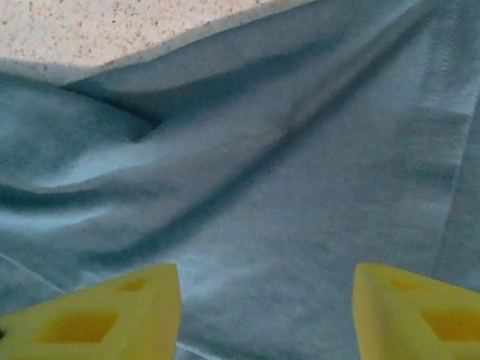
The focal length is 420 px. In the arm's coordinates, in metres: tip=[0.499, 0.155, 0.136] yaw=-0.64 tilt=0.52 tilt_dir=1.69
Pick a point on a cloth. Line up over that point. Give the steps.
Cloth: pixel (342, 130)
Spot straight below the gripper: (355, 177)
Error right in the image ≈ -0.006 m
Error up in the image ≈ 0.023 m
Image right, in the arm's axes = (cos(yaw), sin(yaw)) = (cos(-0.64), sin(-0.64)) = (0.802, -0.597)
Image up, in the arm's axes = (-sin(yaw), cos(yaw)) = (0.597, 0.802)
Move = error right × image right + error up × image up = -0.006 × (0.802, -0.597) + 0.023 × (0.597, 0.802) = (0.009, 0.022) m
Goal = tip + move = (0.499, 0.155) + (0.009, 0.022) = (0.508, 0.177) m
Distance to move = √(0.009² + 0.022²) = 0.024 m
Lined up already (within 0.02 m)? 0.024 ≥ 0.02, so no
